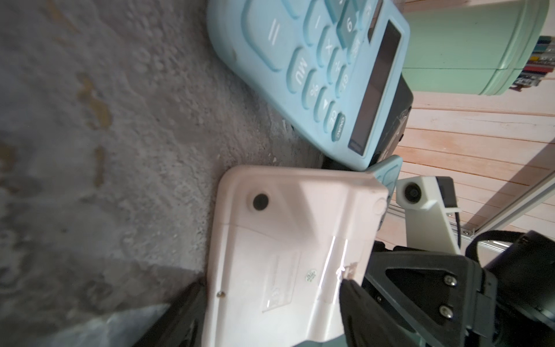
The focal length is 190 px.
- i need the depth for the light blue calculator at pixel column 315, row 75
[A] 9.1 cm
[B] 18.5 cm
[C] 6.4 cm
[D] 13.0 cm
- [A]
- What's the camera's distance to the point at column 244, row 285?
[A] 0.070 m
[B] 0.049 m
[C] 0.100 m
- [C]
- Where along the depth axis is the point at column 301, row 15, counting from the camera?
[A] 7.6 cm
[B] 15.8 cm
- [A]
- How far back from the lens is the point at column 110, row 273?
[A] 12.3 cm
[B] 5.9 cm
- [B]
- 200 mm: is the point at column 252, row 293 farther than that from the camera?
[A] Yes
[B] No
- [B]
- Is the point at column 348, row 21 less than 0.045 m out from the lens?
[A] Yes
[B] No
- [B]
